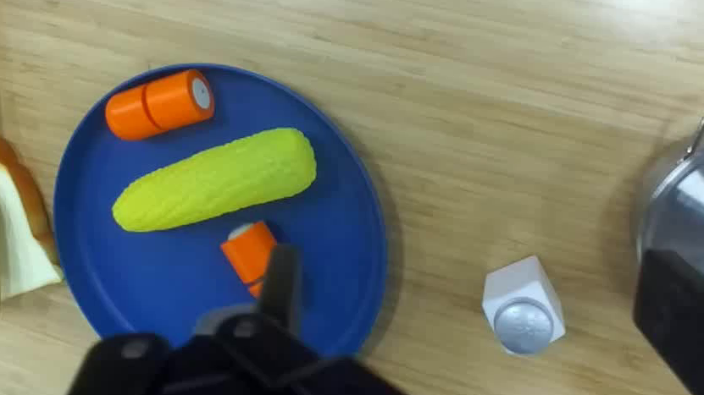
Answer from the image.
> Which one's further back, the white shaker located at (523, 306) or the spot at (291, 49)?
the spot at (291, 49)
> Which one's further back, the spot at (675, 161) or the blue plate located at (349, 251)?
the blue plate located at (349, 251)
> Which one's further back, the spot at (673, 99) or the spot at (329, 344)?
the spot at (329, 344)
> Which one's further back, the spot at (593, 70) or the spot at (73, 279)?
the spot at (73, 279)
